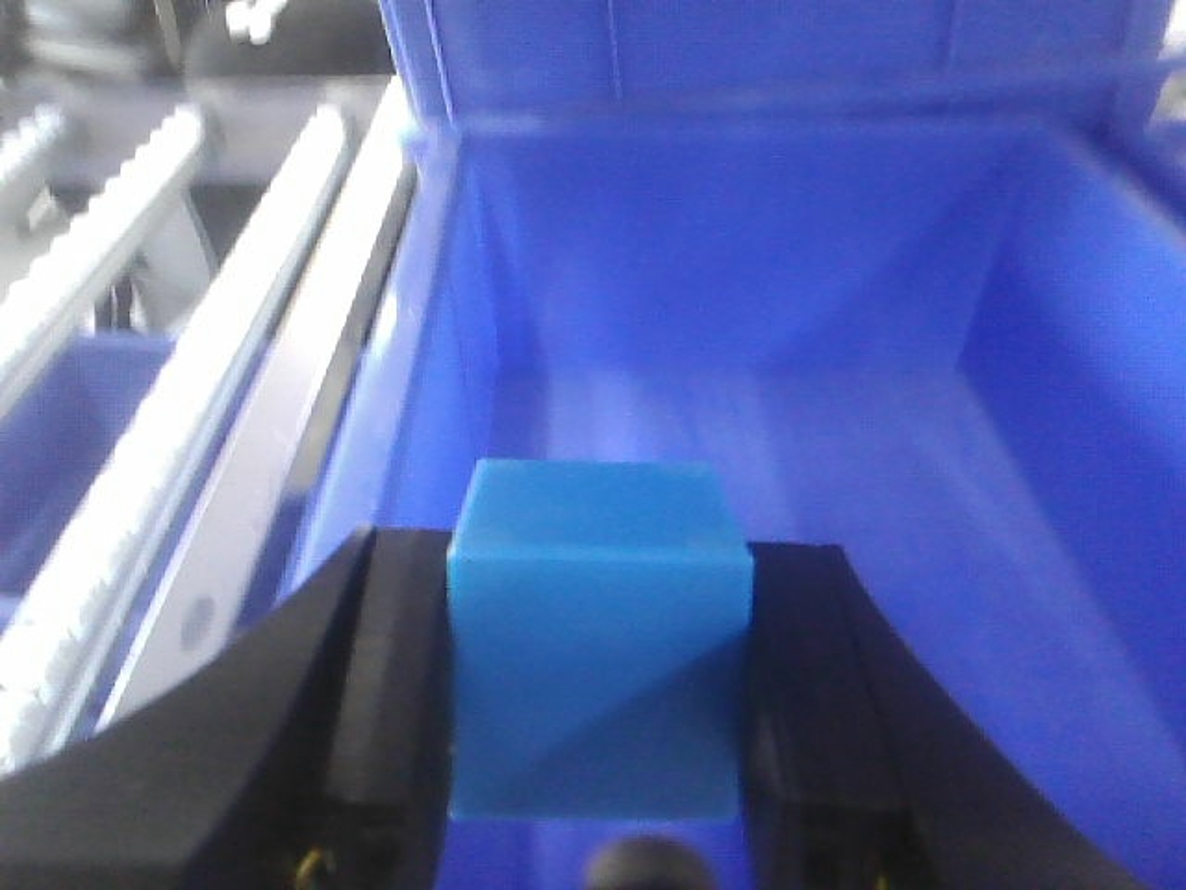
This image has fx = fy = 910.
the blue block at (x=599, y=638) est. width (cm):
3.2
